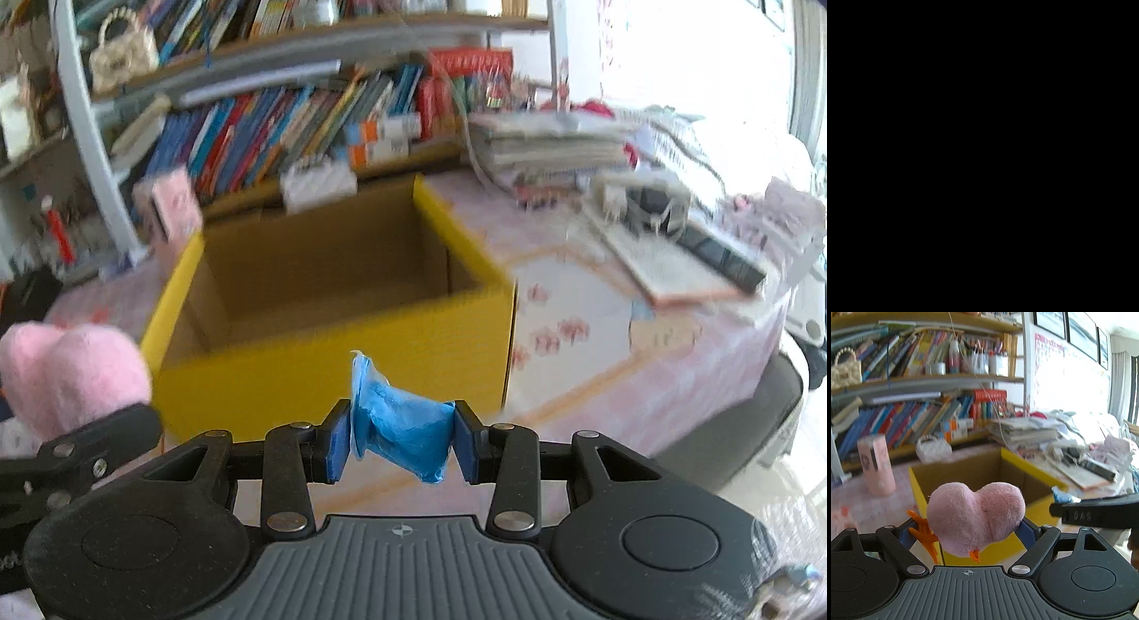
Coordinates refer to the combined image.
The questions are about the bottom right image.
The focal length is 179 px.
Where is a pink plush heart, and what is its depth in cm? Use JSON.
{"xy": [976, 519], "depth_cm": 10.7}
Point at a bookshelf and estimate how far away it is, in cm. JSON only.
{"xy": [911, 410], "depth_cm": 68.5}
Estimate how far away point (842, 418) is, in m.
0.514
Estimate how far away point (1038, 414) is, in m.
0.961
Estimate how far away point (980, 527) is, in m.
0.108
